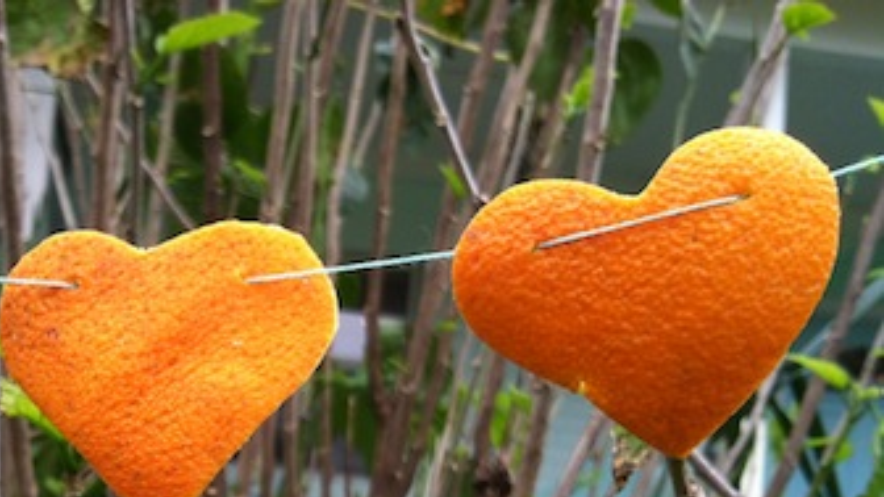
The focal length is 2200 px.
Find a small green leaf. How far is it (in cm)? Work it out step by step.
Pixel: (206, 30)
Edge pixels: (156, 46), (259, 19)
Size in pixels = √((259 - 156)² + (46 - 19)²) = 106 px
True size ≈ 2.7 cm
Distance = focal length · true size / size in pixels = 2200 · 2.7 / 106 = 56.0 cm
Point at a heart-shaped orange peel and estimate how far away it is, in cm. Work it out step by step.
Pixel: (659, 282)
Edge pixels: (472, 327), (837, 235)
Size in pixels = √((837 - 472)² + (327 - 235)²) = 376 px
True size ≈ 6.3 cm
Distance = focal length · true size / size in pixels = 2200 · 6.3 / 376 = 36.9 cm
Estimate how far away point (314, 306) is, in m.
0.386
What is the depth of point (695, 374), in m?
0.370
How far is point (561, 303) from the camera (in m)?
0.373
